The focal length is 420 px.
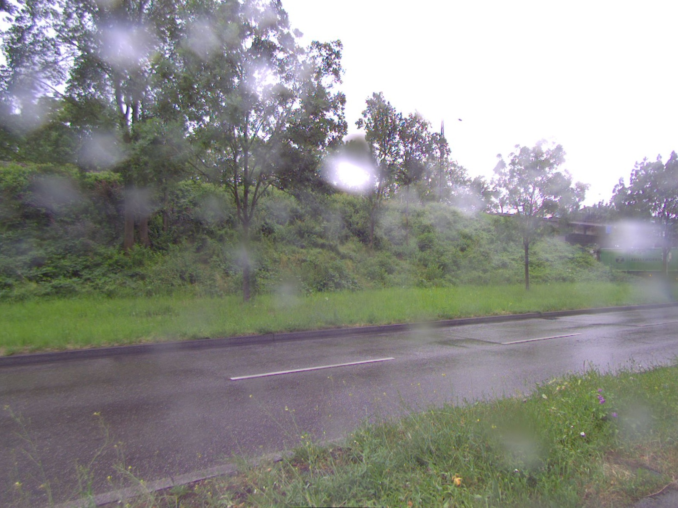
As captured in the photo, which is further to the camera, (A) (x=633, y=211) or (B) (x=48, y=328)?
(A) (x=633, y=211)

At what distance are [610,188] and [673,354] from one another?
2903cm

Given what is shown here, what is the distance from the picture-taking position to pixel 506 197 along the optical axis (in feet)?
68.0

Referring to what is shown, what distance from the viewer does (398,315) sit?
39.2 ft

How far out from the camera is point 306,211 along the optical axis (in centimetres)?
1242

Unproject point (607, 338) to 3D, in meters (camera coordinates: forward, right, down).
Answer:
(9.25, 5.93, 1.80)

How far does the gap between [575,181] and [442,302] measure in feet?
36.7

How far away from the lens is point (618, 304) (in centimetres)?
1762

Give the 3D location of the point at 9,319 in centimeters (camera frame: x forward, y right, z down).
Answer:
(931, -741, 142)

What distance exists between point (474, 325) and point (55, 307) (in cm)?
1236

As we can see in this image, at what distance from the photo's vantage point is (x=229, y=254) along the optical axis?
1829 centimetres

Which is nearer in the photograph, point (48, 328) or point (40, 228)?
point (48, 328)

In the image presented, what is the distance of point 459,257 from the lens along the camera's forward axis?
26.5 metres

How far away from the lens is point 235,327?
9433mm

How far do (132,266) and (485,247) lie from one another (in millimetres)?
21482

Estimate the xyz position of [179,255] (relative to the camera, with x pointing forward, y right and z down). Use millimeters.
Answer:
(16790, -6454, 52)

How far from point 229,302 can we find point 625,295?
1748 cm

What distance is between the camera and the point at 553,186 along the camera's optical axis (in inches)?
740

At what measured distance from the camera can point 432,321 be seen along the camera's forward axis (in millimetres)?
12172

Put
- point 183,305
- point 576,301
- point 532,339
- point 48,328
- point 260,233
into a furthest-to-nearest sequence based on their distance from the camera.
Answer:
point 260,233 > point 576,301 > point 183,305 > point 532,339 > point 48,328

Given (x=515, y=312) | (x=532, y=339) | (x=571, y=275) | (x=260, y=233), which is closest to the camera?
(x=532, y=339)

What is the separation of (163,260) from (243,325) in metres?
8.63

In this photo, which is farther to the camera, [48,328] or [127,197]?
[127,197]
